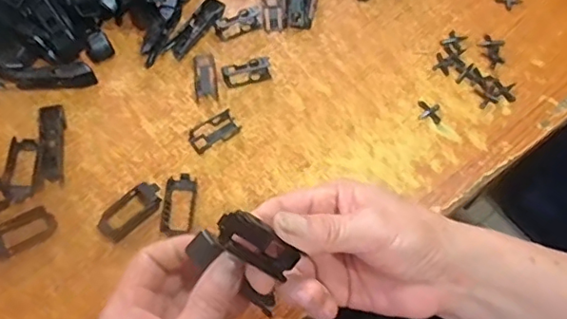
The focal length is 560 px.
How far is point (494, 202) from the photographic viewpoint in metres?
1.040

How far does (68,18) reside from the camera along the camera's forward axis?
0.459 m

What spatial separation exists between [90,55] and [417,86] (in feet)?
0.902

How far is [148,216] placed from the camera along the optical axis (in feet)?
1.358

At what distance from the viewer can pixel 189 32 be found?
48.4cm

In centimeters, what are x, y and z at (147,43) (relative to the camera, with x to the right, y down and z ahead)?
(-11.2, -9.7, 46.4)

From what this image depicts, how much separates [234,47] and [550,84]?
0.264 meters

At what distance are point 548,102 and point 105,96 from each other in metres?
0.362

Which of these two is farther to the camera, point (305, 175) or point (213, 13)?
point (213, 13)

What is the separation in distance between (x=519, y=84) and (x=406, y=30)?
103 mm

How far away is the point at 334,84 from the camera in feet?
1.515

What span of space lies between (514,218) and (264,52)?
29.02 inches

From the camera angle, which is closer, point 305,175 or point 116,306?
point 116,306

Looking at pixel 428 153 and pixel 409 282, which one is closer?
pixel 409 282

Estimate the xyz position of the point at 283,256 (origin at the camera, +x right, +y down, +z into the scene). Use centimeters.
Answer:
(0.0, 5.5, 31.8)

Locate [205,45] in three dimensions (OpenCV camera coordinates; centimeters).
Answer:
(-6.7, -9.9, 48.1)

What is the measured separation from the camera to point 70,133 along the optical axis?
0.447 meters

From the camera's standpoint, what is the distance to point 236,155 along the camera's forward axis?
43.8 centimetres

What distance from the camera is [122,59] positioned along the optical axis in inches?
18.85

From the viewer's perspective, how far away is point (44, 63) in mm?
476

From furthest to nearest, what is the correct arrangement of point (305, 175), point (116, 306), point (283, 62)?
1. point (283, 62)
2. point (305, 175)
3. point (116, 306)

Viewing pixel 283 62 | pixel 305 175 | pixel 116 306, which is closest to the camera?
pixel 116 306

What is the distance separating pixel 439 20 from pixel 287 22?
133mm
